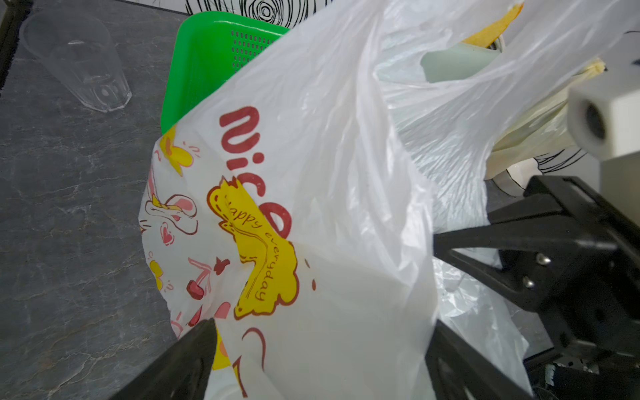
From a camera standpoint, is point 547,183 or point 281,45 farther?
point 547,183

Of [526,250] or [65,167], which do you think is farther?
[65,167]

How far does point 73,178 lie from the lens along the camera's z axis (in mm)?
301

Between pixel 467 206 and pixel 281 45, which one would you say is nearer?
pixel 281 45

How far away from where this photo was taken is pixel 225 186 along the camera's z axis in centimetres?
12.8

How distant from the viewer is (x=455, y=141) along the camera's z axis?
147 mm

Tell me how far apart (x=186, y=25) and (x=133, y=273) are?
331 millimetres

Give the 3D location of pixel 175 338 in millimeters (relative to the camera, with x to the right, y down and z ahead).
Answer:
(-177, 159, 277)

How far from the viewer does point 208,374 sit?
3.55 inches

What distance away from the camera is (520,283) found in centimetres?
15.3

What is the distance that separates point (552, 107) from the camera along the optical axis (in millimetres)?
392

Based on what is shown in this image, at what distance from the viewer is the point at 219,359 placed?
151mm

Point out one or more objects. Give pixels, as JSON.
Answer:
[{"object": "clear cup", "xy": [75, 58]}]

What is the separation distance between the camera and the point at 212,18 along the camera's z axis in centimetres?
34.3

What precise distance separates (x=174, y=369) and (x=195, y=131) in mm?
111

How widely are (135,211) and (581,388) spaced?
74.9 centimetres

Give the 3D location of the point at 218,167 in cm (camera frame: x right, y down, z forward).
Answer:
(-5.7, -1.9, 12.8)

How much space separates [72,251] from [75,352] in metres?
0.109
